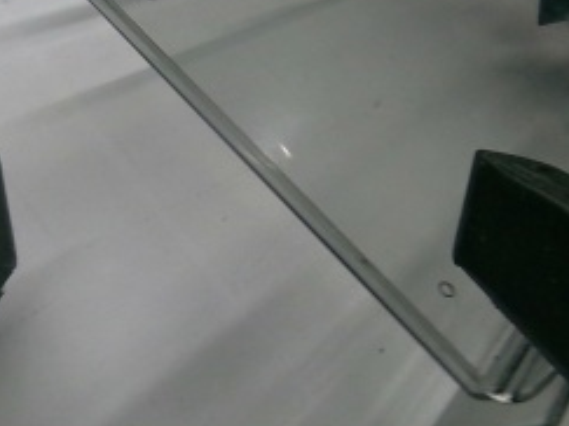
**distance camera the spot at (x=539, y=218)
Report lengths in inches. Leave out the unit.**
3.0

**Estimate the camera's range to the spot at (x=490, y=134). Report lengths in inches. Leave out the unit.**
8.0

**What depth does the camera see the spot at (x=207, y=275) at in inches? Leave out the unit.**
4.8

**Q: distance between the spot at (x=176, y=73) and the spot at (x=289, y=417) in inches? Leave out the unit.**
3.9

**The spot at (x=176, y=73): more than 10 inches from the lens or not? True or false?**
False

**Distance between the spot at (x=331, y=317) and the spot at (x=539, y=218) please
Report lengths in inches. Leave out the unit.**
2.5

**Less than 3 inches between the lens and the spot at (x=289, y=417)? True or false?**
False

**I want the one farther from the camera, the spot at (x=15, y=277) or the spot at (x=331, y=317).**
spot at (x=331, y=317)

